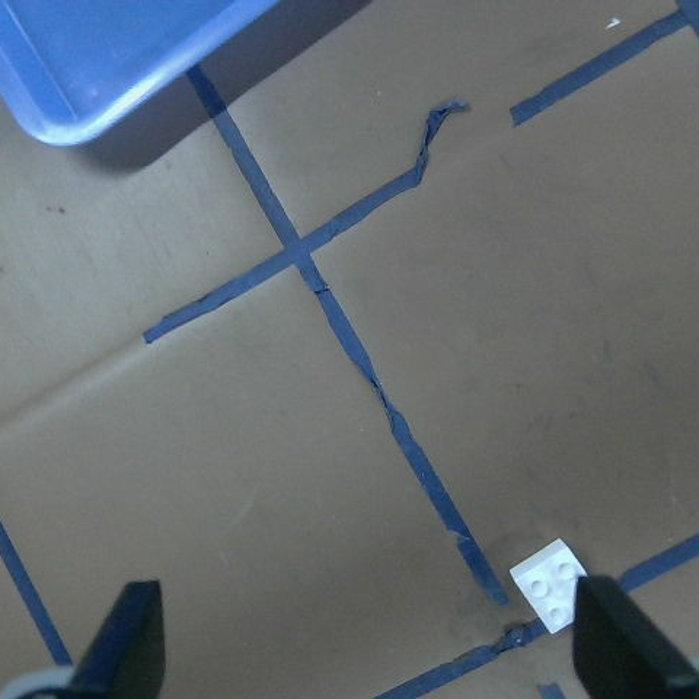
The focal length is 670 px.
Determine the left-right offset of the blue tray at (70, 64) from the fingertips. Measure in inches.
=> 6.2 inches to the left, more or less.
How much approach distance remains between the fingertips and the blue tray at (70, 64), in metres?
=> About 0.258 metres along the axis.
